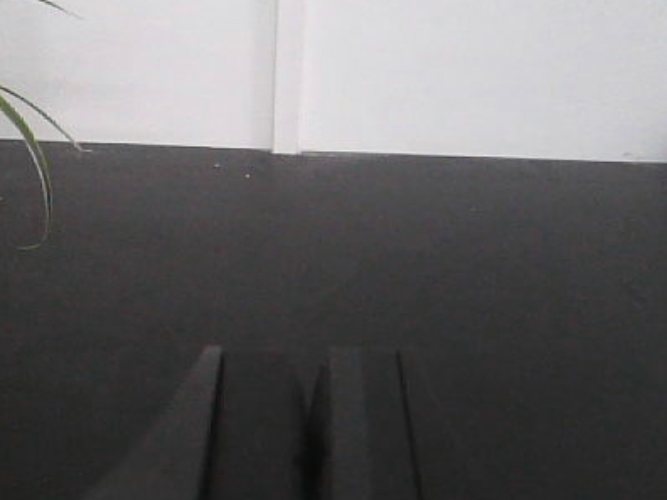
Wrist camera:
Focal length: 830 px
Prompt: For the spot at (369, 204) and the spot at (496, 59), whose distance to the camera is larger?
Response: Looking at the spot at (369, 204) and the spot at (496, 59), the one further back is the spot at (496, 59).

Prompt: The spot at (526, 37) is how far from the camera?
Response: The spot at (526, 37) appears at a camera distance of 32.0 inches.

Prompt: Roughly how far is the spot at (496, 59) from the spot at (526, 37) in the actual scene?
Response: A straight line from the spot at (496, 59) to the spot at (526, 37) would be 1.4 inches long.

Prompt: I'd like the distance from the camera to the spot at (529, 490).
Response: The depth of the spot at (529, 490) is 15.1 inches.

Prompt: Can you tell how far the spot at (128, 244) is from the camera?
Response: Along the camera's viewing axis, the spot at (128, 244) is 23.8 inches out.

